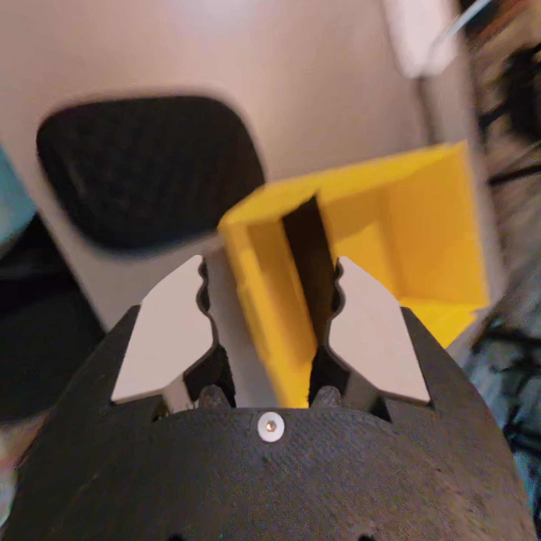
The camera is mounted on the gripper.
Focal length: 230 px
Q1. How far off is the yellow bin at (410, 234) from the black divider at (310, 263)? A rough figure will do.
A1. It's about 21 cm.

Q2. The black divider at (310, 263) closer than the yellow bin at (410, 234)?
A2. yes

Q3. Tell which is farther away: the spot at pixel (510, 155) or the spot at pixel (59, 411).
A3. It's the spot at pixel (510, 155).

Q4. Say the depth of the spot at pixel (48, 151). A rough figure will do.
A4. About 17 cm from the camera.

Q5. Say whether the spot at pixel (538, 203) sits closer to the lens than the spot at pixel (169, 351) does.
A5. no

Q6. Tell me the distance from the viewpoint to the spot at pixel (106, 199). A rough figure will do.
A6. Somewhere near 18 cm.

Q7. Where along the depth axis is the spot at pixel (222, 127), counting from the camera? A rough figure will do.
A7. Roughly 23 cm.

Q8. How distant is the spot at pixel (538, 203) from the spot at pixel (169, 351)? A rough figure will do.
A8. Estimated: 418 cm.

